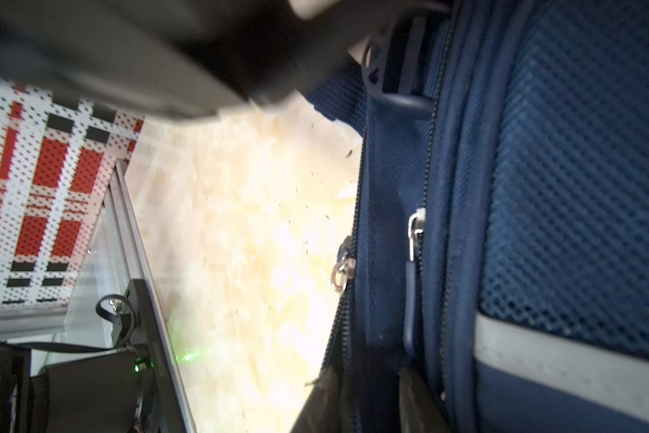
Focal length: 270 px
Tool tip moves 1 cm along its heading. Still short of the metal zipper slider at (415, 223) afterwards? yep
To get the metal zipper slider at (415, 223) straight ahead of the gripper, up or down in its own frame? Up.
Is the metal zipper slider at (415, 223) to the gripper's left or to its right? Right.
